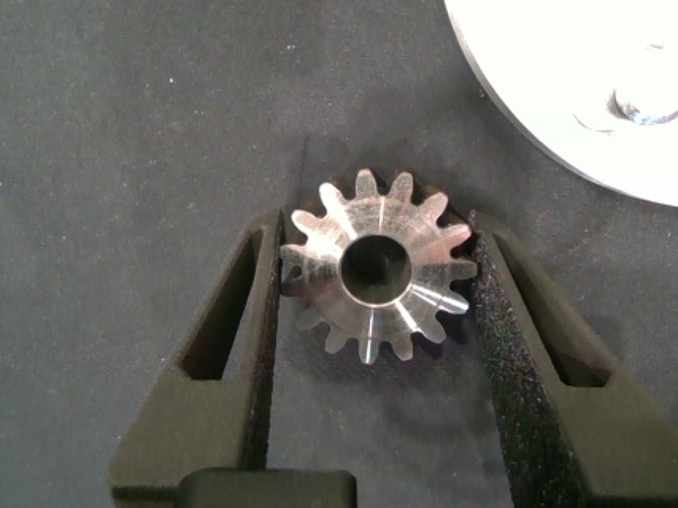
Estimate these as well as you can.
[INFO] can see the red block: no
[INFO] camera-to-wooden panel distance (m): wooden panel not visible
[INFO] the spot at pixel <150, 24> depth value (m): 0.124
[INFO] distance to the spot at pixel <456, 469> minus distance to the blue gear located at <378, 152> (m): blue gear not found
